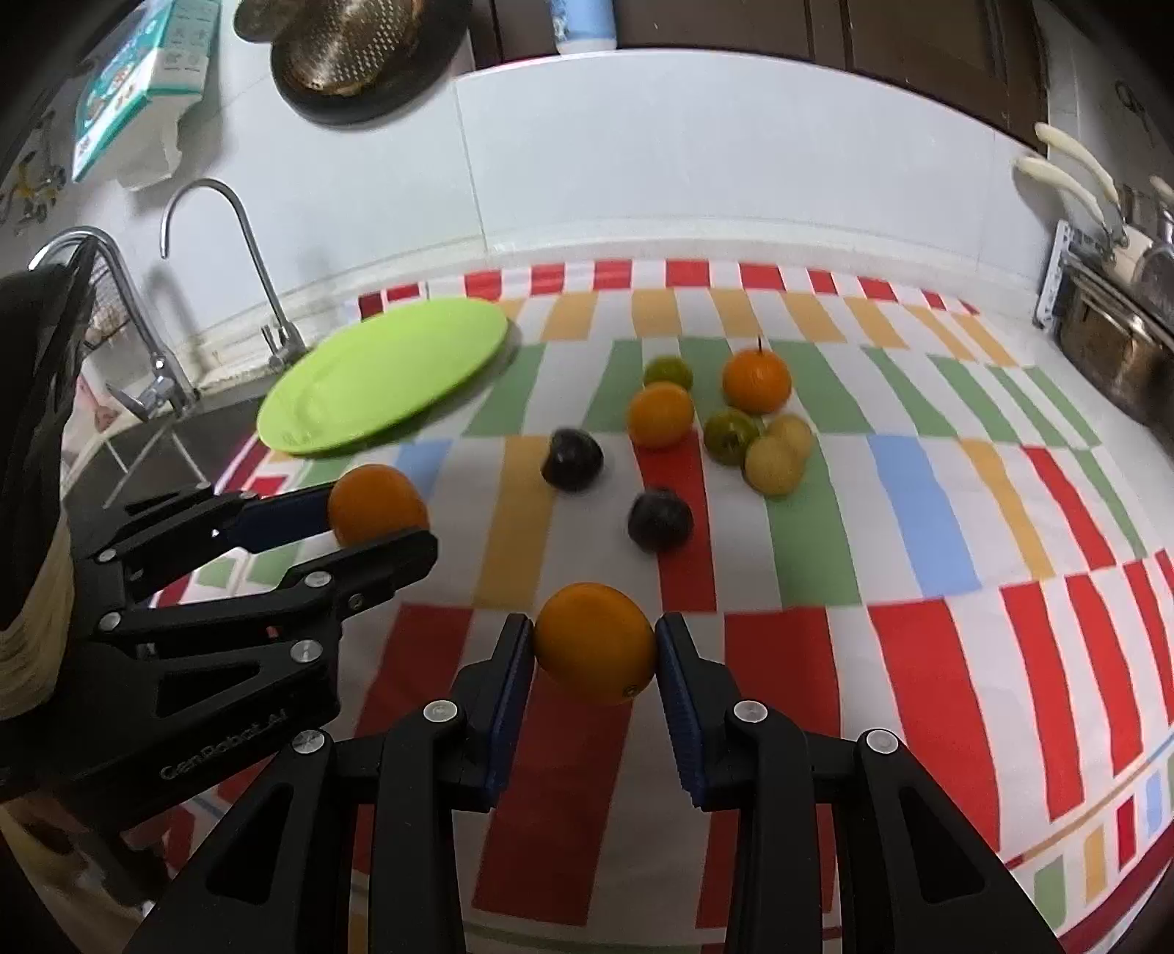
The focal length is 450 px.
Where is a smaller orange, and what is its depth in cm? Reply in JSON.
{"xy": [658, 412], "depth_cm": 21.9}
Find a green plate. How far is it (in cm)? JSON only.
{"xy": [376, 372], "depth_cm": 33.4}
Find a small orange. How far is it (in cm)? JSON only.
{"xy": [373, 501], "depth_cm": 13.7}
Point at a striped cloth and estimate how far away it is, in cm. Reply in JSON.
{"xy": [963, 577], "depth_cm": 15.8}
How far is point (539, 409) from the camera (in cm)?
27.2
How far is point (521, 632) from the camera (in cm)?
10.8
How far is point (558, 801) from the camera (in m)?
0.125
